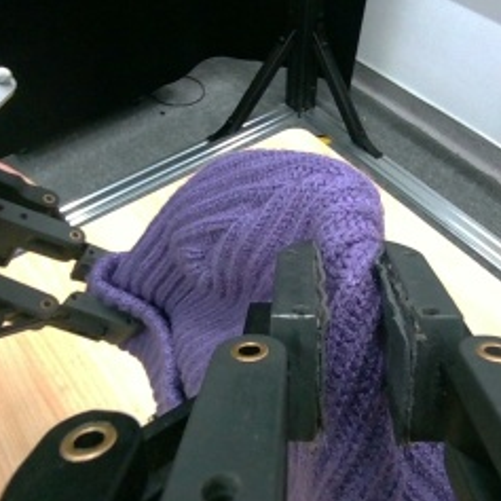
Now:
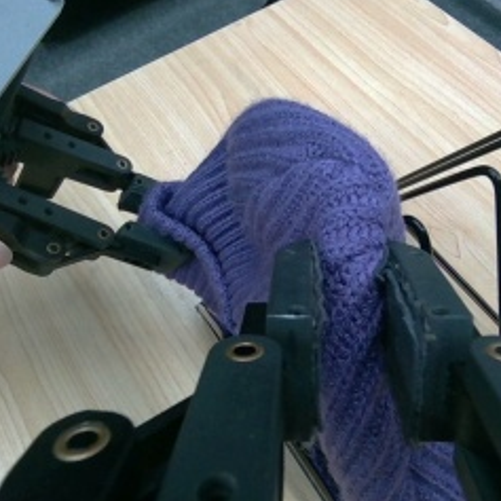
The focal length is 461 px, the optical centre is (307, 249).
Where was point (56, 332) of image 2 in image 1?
[27, 446]
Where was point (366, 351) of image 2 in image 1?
moved
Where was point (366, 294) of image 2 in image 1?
moved
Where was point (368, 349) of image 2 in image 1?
moved
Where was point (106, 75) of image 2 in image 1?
[74, 185]
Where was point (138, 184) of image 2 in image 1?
moved
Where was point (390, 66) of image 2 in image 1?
hidden
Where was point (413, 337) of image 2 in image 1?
on the gripper
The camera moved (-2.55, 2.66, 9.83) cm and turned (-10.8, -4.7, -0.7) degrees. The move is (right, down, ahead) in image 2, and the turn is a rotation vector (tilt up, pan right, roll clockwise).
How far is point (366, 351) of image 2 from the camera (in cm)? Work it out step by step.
Match in image 1: it moved, so can't triangulate
Depth ≈ 9.2 cm
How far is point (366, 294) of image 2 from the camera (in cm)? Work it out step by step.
Match in image 1: it moved, so can't triangulate
Depth ≈ 9.4 cm
